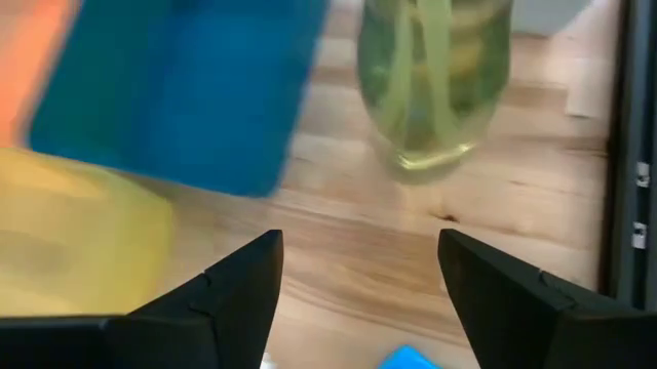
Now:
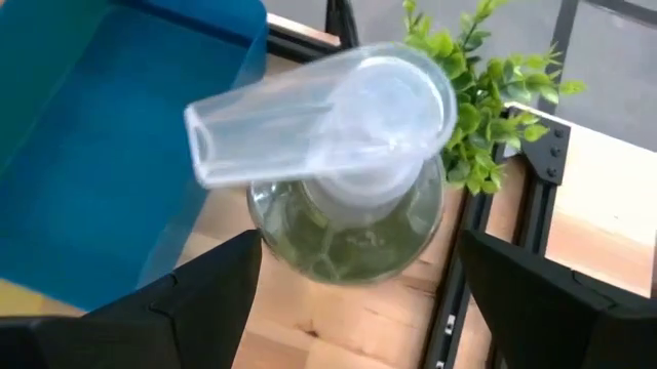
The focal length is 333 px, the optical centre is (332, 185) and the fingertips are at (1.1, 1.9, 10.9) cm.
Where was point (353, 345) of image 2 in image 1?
[503, 226]
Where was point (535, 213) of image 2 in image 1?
out of view
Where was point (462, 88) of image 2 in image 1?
out of view
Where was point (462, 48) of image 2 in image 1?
out of view
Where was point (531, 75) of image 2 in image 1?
out of view
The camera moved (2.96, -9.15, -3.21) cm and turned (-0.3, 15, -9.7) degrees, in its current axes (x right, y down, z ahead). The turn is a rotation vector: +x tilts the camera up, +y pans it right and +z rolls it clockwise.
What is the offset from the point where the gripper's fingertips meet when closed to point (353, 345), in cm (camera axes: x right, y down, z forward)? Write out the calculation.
In image 1: (503, 226)
Lens distortion: small
Without the rotation = (503, 226) rotated by (0.3, -15, 9.7) degrees = (396, 239)
Parallax in y = 239 - 345 = -106 px
Pixels from centre = 239 - 185 = 54 px
Depth = (focal length · move down - pixels from centre · move ahead) / parallax = (333 · (-9.15) - 54 · (-3.21)) / (-106) = (-3046.95 - (-173.34)) / (-106) = -2873.61 / (-106) = 27.1 cm
Right of the camera ≈ 1.8 cm
Down from the camera ≈ 13.2 cm
Offset = (right, down, depth) - fingertips = (1.8, 13.2, 27.1) - (1.1, 1.9, 10.9) = (0.7, 11.3, 16.2) cm
Would closing now pinch that exact spot? no
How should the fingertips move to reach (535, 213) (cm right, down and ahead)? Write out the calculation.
In image 1: out of view, so can't triangulate
Estimated depth ≈ 29.5 cm
Right of the camera ≈ 18.2 cm
Down from the camera ≈ 2.5 cm
Offset = (right, down, depth) - fingertips = (18.2, 2.5, 29.5) - (1.1, 1.9, 10.9) = (17.1, 0.6, 18.6) cm
Would closing now pinch that exact spot? no
